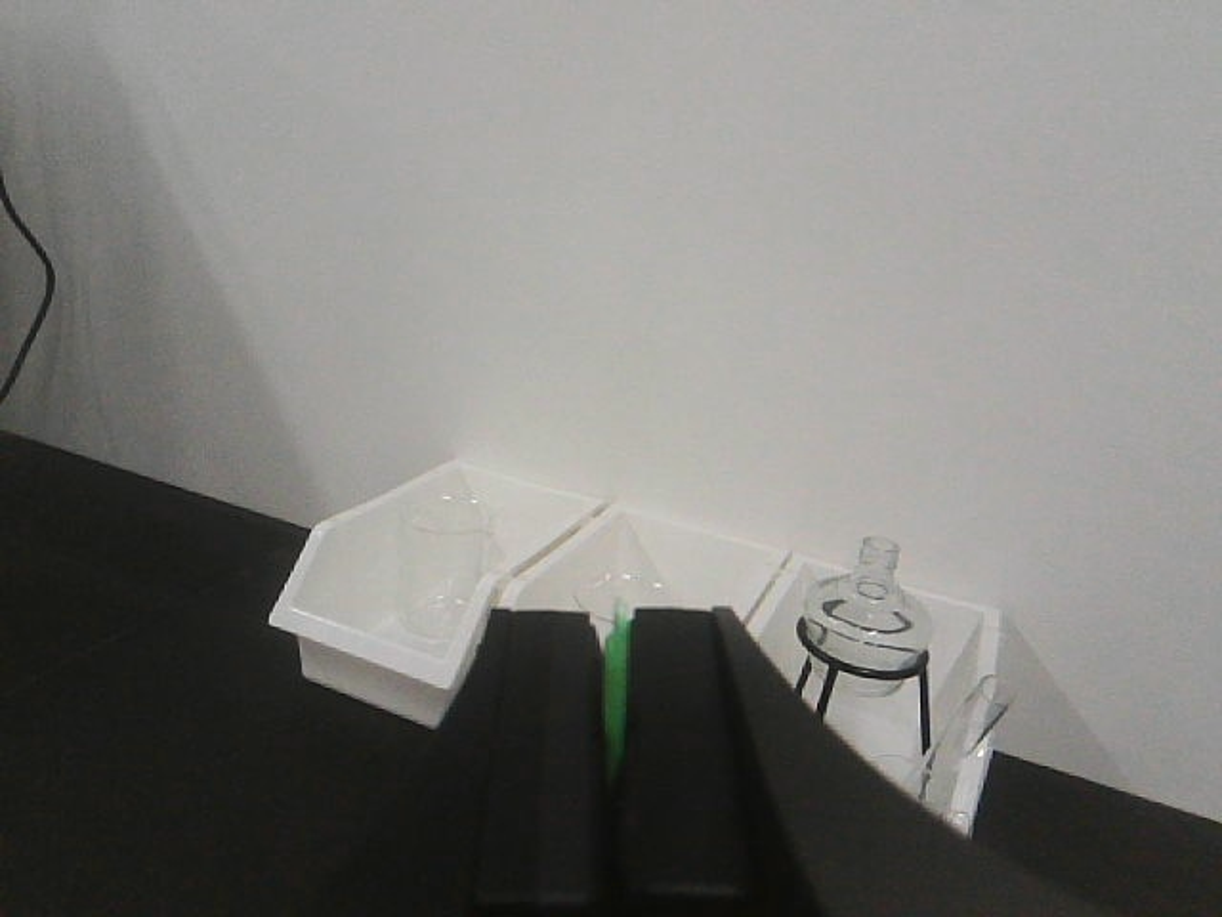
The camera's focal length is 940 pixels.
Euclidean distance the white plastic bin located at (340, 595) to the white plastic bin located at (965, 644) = 45.9 cm.
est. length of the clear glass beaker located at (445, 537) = 12.6 cm.
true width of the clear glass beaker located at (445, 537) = 7.1 cm.
